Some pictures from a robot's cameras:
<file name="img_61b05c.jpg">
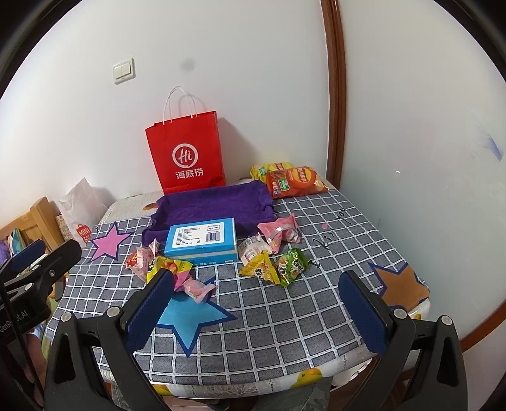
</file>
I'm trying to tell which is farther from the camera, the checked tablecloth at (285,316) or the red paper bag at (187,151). red paper bag
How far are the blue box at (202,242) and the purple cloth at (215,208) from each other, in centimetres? 20.8
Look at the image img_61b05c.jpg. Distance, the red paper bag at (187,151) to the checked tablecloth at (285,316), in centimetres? 53.2
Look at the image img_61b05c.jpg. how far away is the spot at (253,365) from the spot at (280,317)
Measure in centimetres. 10.0
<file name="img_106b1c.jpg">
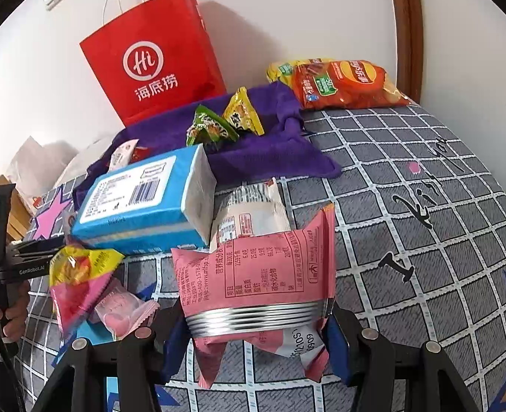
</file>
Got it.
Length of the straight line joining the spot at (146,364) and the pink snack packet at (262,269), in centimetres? 5.5
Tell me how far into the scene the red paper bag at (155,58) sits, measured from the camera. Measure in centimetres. 33.3
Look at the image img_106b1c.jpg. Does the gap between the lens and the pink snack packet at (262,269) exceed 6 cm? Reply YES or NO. YES
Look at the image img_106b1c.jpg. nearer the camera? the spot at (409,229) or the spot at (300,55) spot at (409,229)
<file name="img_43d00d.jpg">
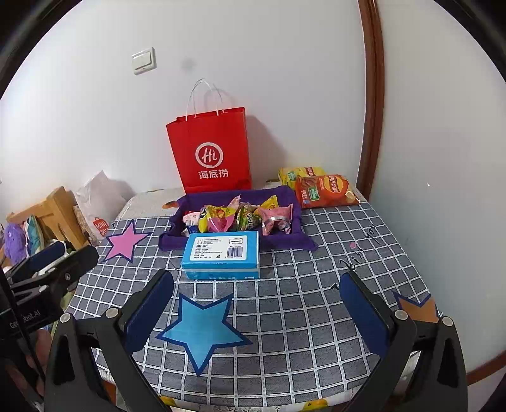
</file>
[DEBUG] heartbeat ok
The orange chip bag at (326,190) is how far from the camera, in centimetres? 55.4
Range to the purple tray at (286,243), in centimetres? 44.0
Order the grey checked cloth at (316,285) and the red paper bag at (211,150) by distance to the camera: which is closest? grey checked cloth
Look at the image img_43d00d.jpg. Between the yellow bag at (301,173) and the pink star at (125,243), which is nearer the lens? pink star
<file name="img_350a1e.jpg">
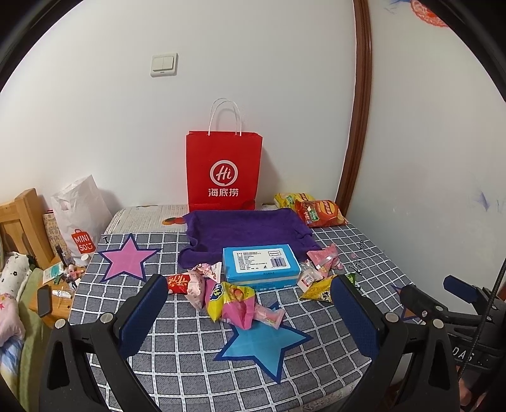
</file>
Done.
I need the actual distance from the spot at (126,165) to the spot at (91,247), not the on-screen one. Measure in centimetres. 32.6
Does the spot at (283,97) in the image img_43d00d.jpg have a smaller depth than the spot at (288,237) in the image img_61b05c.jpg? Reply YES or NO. NO
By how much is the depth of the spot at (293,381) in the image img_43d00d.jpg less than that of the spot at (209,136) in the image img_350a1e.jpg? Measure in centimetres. 28.9
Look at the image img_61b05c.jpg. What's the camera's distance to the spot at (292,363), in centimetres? 23.4
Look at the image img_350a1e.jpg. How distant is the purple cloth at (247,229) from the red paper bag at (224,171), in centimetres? 18.9
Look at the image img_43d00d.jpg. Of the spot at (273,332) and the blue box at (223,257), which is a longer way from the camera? blue box at (223,257)
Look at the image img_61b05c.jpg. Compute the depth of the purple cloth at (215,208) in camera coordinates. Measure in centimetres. 58.4
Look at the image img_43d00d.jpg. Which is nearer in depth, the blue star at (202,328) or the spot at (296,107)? blue star at (202,328)
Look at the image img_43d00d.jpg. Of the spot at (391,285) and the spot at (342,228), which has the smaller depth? spot at (391,285)
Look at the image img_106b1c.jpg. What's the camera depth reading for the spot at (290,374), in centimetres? 11.4
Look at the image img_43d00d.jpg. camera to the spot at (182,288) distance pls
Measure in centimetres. 37.3
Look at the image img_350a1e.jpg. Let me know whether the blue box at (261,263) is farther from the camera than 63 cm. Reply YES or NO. NO
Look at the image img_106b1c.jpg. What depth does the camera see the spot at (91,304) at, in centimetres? 16.0
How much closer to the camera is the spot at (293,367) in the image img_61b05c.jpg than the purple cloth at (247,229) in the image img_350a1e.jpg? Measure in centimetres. 37.4
